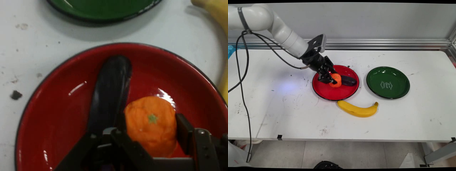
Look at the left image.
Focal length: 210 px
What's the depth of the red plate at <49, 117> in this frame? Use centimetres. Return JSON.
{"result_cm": 27.1}
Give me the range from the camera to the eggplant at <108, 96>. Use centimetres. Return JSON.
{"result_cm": 25.9}
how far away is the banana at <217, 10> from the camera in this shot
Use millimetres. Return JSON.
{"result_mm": 303}
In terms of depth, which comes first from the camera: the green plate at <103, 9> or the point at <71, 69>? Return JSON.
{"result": "point at <71, 69>"}
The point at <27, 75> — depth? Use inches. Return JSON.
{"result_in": 12.2}
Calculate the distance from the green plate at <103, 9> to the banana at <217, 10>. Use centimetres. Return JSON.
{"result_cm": 16.4}
